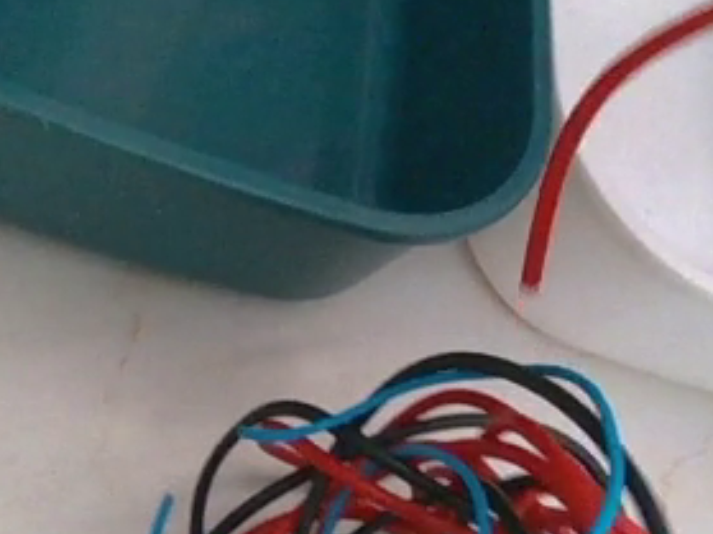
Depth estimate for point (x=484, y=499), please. About 0.195 m
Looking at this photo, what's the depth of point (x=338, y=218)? About 0.196 m
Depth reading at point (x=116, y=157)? About 0.182 m
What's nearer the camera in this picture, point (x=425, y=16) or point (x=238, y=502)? Point (x=238, y=502)
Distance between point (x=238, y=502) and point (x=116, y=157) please About 0.089 m
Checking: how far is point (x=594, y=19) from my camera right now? About 0.378 m
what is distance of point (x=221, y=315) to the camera About 0.249 m
